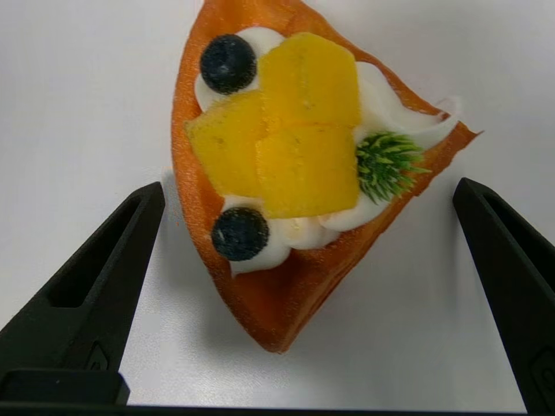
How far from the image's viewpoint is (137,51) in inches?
6.00

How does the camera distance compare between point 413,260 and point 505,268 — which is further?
point 413,260

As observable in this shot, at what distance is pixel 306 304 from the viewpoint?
11.5cm

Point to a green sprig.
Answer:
(387, 164)

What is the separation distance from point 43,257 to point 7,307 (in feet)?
0.076

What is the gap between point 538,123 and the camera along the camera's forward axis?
143 millimetres

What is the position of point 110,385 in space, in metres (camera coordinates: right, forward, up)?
(-0.028, 0.061, -0.030)

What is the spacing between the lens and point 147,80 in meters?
0.149

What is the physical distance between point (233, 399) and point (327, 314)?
0.046 meters

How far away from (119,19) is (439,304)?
0.169 meters

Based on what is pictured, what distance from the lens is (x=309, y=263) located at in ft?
0.364

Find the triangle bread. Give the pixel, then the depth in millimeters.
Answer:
(300, 277), 113 millimeters

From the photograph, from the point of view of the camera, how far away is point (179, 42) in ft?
0.491

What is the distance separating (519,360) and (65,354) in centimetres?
10.2

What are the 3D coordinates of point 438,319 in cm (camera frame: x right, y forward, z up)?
(5.8, 13.5, -4.0)

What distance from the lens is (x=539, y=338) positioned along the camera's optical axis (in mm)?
84

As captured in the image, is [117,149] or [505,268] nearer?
[505,268]

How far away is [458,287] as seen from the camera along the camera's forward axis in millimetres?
136
